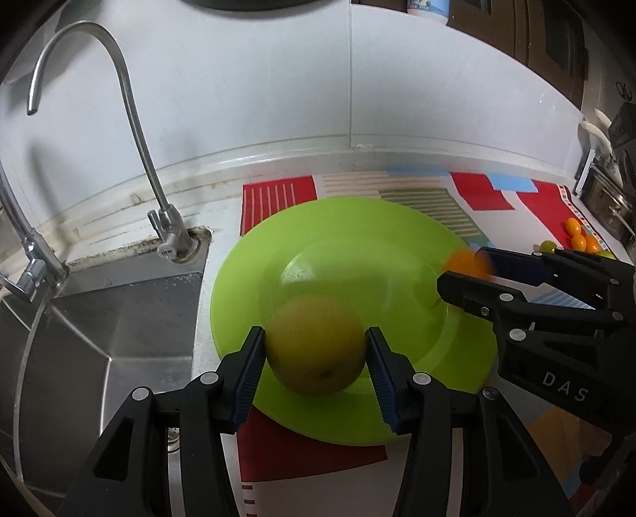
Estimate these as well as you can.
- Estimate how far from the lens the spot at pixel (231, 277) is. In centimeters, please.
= 18.3
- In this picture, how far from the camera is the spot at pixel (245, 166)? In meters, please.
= 0.279
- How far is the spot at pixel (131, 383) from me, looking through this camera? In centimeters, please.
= 31.7
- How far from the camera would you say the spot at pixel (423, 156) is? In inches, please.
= 11.9
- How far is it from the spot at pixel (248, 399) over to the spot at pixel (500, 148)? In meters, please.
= 0.508
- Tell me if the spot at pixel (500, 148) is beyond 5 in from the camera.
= yes
